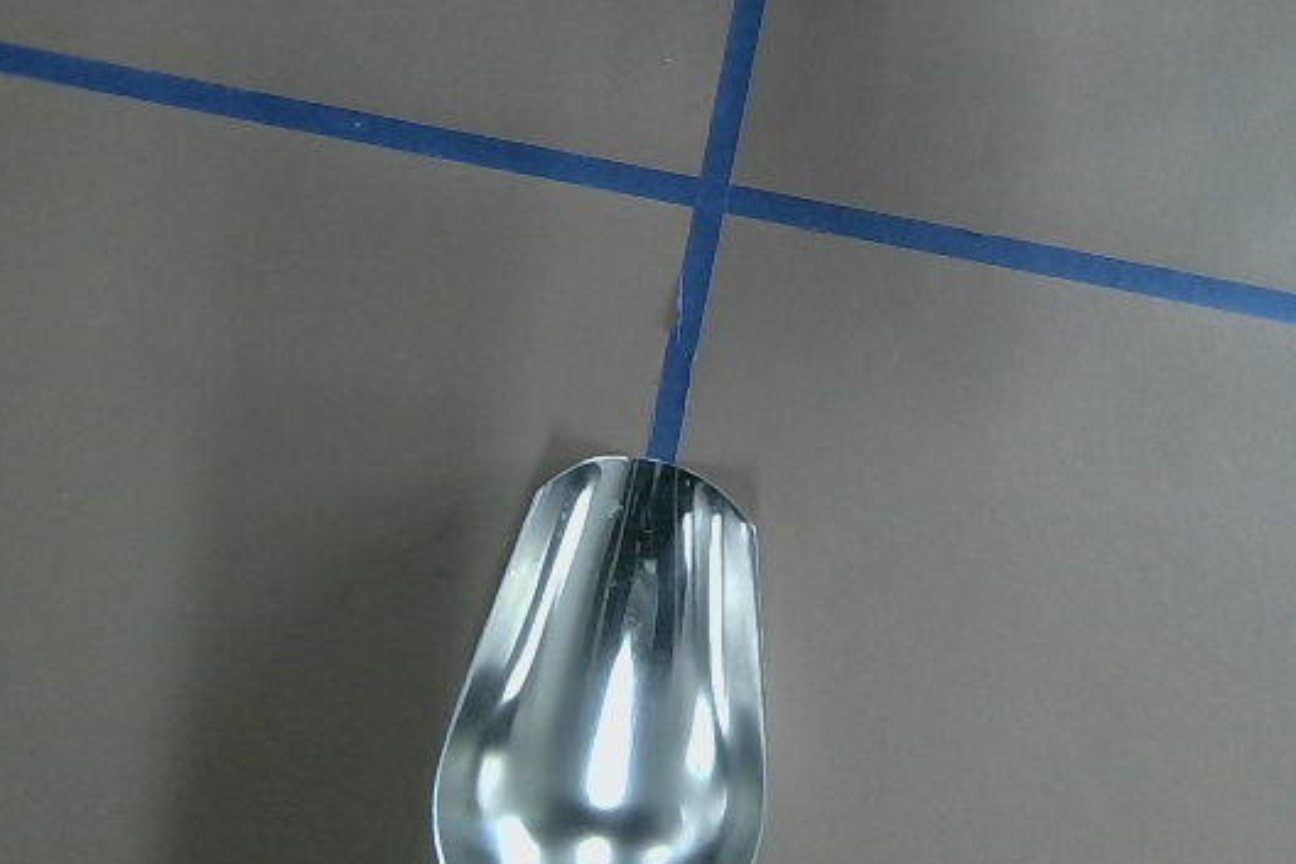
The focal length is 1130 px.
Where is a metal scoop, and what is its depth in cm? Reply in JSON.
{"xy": [600, 781], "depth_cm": 34.1}
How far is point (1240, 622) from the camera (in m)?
0.38
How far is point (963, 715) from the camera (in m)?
0.37
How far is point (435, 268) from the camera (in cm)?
37.1
